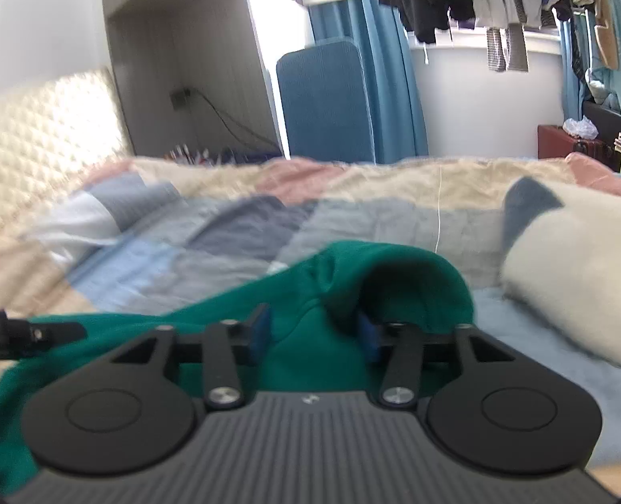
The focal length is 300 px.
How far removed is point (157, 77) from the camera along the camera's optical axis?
109.4 cm

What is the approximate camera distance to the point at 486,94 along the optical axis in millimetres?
1645

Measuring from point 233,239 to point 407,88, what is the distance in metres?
1.922

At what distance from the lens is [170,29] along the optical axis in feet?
3.522

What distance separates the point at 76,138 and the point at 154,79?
0.533 metres

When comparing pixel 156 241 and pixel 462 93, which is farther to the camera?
pixel 462 93

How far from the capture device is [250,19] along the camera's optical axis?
102.0cm

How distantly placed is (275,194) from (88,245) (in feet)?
1.288

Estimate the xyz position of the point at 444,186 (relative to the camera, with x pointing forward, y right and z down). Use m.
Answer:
(0.451, 0.224, -0.109)

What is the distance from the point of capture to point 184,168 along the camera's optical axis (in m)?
0.747

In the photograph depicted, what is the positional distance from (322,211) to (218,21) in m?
1.263

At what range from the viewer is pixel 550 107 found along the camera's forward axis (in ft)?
4.868

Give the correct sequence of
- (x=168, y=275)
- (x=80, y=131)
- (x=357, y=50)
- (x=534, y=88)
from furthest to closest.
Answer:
(x=534, y=88) > (x=357, y=50) > (x=80, y=131) > (x=168, y=275)

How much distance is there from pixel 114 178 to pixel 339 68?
0.997 m

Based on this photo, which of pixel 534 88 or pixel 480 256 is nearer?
pixel 480 256

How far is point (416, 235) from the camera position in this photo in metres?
0.352

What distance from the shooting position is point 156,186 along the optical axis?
613mm

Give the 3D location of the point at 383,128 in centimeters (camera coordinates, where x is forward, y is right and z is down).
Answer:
(191.2, 51.2, -86.7)

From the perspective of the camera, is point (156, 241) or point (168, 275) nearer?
point (168, 275)

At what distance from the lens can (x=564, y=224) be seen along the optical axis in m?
0.208

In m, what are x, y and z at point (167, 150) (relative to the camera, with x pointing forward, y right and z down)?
(1.225, -0.675, -0.473)

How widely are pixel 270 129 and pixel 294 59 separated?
36.3cm

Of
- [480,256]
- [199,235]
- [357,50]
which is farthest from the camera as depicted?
[357,50]
